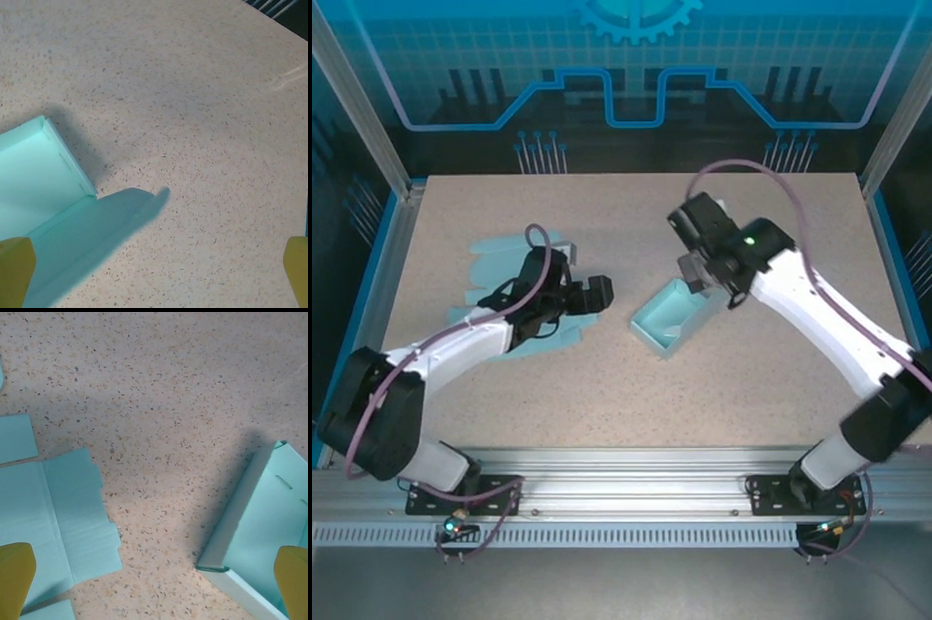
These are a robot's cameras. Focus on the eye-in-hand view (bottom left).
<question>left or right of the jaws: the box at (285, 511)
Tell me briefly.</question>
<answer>Right.</answer>
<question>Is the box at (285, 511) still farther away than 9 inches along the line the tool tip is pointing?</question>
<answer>nope</answer>
